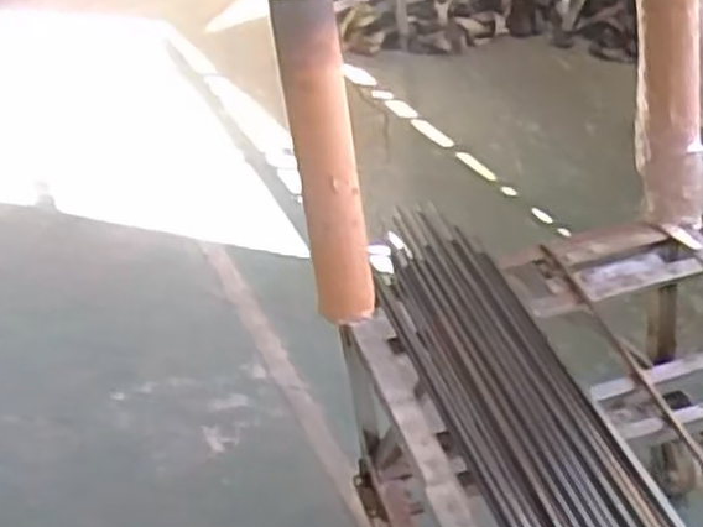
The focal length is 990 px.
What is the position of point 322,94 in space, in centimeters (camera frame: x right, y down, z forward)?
(-4.2, -24.7, 144.3)

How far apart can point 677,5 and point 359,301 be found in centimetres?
67.8

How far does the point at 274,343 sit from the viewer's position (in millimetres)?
2503

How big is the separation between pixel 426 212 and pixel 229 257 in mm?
1223

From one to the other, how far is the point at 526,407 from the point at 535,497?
170mm

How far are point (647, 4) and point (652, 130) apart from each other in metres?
0.21

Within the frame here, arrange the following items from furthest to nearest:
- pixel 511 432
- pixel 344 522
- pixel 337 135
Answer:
pixel 344 522, pixel 337 135, pixel 511 432

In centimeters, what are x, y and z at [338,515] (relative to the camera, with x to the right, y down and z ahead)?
(-2.6, 50.0, 195.6)

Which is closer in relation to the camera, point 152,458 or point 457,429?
point 457,429

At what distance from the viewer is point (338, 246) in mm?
1488

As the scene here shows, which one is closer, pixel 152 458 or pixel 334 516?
pixel 334 516

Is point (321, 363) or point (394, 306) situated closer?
point (394, 306)

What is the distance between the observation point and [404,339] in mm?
1499

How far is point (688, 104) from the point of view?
1608 millimetres

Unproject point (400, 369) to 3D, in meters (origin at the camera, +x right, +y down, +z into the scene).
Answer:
(0.072, 0.156, 1.450)

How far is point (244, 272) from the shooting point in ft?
9.31

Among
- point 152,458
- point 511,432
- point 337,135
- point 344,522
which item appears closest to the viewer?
point 511,432

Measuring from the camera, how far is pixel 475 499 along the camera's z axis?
120.9cm

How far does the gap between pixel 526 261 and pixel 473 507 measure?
22.51 inches

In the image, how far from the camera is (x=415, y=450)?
4.237 ft

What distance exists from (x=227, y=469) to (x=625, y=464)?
44.20 inches

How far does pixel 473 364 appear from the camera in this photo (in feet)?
4.72

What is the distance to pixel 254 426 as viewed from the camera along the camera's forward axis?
7.400ft
